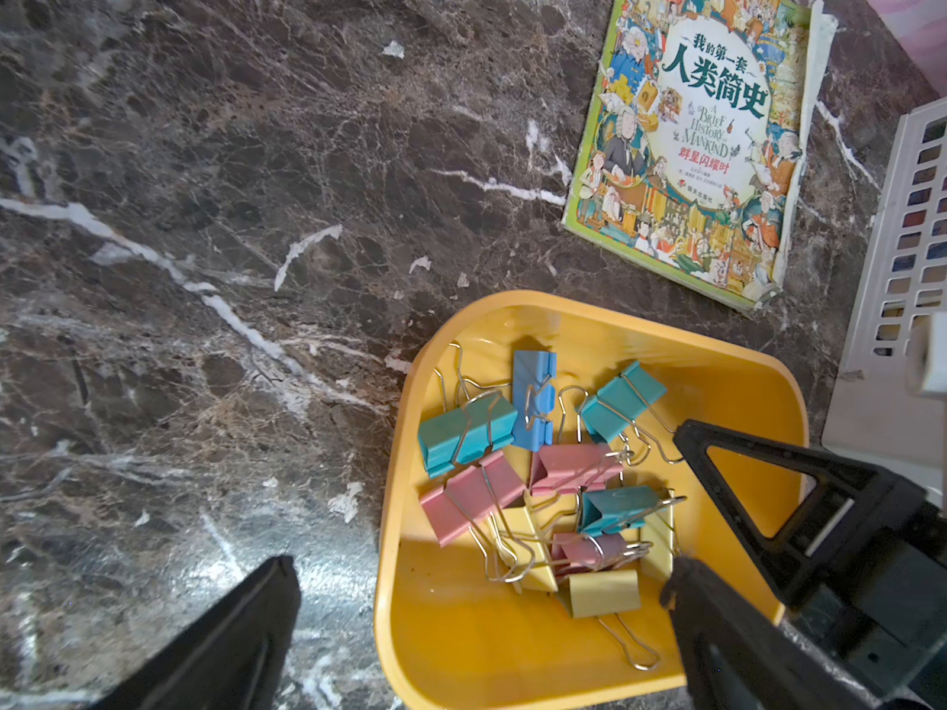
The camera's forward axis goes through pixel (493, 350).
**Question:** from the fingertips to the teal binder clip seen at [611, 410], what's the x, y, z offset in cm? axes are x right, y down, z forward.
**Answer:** (7.7, -1.9, 14.1)

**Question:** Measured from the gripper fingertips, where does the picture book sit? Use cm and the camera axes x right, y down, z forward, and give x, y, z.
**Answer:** (16.1, -23.8, 18.5)

